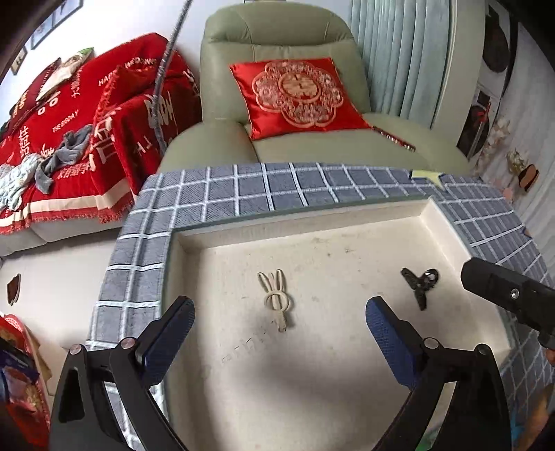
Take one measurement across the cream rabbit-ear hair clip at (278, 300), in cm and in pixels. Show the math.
Actual size ≈ 2.1 cm
Edge pixels: (265, 304), (290, 297)
Size in the image = √((290 - 265)² + (304 - 297)²) = 26 px
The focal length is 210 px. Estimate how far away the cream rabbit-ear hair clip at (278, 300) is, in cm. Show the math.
Distance = focal length × actual size / size in the image = 210 × 2.1 / 26 = 17.0 cm
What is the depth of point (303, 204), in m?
0.247
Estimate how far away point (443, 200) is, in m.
0.265
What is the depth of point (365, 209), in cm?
20.6
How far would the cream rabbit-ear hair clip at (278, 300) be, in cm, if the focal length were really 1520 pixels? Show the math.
Distance = focal length × actual size / size in the image = 1520 × 2.1 / 26 = 122.8 cm
